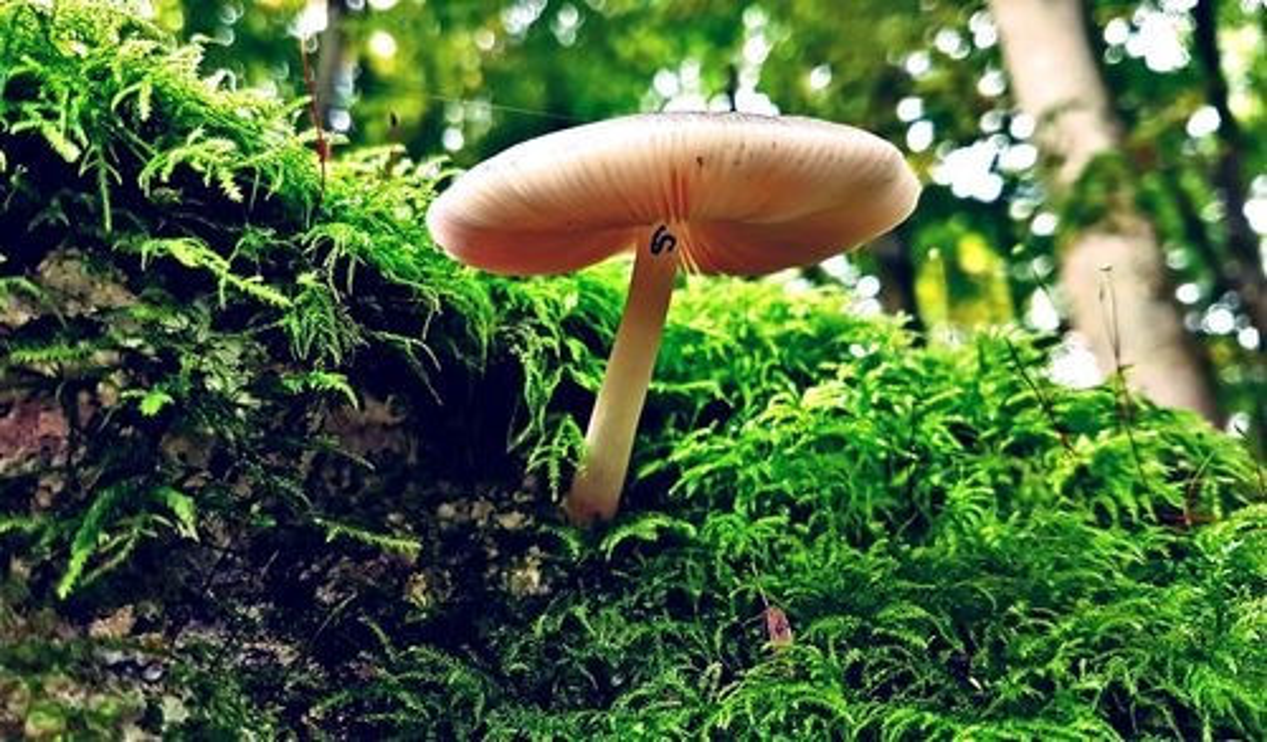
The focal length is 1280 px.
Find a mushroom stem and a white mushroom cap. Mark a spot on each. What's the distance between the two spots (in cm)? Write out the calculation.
Mushroom stem: at (624, 383), depth ≈ 21.9 cm
White mushroom cap: at (682, 191), depth ≈ 20.4 cm
Difference across the image ≈ 3.2 cm
Depth difference = 21.9 − 20.4 = 1.5 cm
Distance = √(difference across the image² + depth difference²) = √(3.2² + 1.5²) = 3.5 cm
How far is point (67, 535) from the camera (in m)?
0.175
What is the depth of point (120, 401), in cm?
18.4
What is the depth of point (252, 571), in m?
0.191
